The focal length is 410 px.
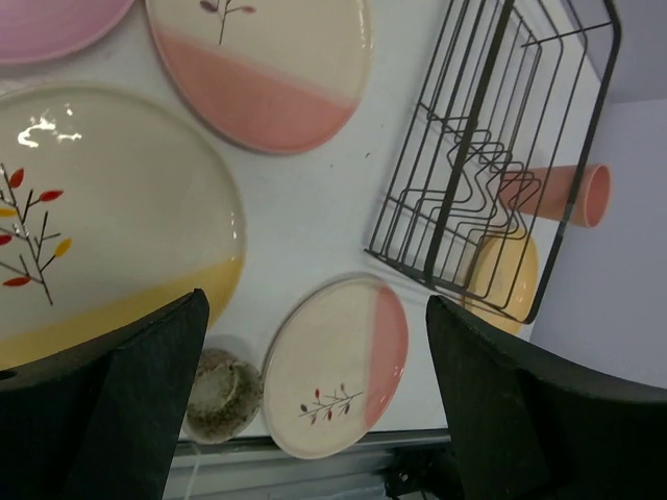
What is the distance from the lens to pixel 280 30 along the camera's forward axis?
13.30 inches

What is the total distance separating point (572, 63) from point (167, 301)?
29.61 inches

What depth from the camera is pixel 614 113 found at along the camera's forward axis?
0.841 metres

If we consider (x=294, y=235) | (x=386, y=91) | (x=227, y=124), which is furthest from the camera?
(x=386, y=91)

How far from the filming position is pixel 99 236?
28.4 centimetres

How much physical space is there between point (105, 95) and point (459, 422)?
0.289 meters

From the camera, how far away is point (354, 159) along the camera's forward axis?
16.61 inches

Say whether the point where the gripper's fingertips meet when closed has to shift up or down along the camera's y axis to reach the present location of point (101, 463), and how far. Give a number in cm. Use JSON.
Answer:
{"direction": "down", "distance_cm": 2.5}

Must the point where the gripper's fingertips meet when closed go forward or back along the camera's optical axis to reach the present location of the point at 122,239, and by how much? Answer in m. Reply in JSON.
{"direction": "forward", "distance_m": 0.145}

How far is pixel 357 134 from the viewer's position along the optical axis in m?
0.418

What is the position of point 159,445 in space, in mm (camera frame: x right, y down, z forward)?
(-47, 52, 110)

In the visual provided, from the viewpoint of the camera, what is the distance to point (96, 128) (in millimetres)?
271

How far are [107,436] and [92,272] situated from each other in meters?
0.236

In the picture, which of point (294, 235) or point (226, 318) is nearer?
point (226, 318)

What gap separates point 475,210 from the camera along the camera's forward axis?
1.906ft

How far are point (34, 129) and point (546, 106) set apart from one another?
2.287 ft

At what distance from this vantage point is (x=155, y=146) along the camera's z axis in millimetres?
297

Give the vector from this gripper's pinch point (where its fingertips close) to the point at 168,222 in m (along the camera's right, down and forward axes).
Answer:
(-0.120, -0.041, 0.164)

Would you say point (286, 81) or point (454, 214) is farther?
point (454, 214)

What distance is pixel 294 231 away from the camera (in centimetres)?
39.2

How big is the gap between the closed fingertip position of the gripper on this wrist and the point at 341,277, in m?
0.293

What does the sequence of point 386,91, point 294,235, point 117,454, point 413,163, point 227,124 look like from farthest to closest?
1. point 413,163
2. point 386,91
3. point 294,235
4. point 227,124
5. point 117,454

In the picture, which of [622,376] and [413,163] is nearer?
[413,163]

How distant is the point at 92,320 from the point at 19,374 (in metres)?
0.240

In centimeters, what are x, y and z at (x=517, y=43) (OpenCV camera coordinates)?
(26.3, -29.7, 57.3)

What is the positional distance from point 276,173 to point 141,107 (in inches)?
4.81

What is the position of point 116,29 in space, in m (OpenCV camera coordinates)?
(-0.143, -0.148, 0.268)
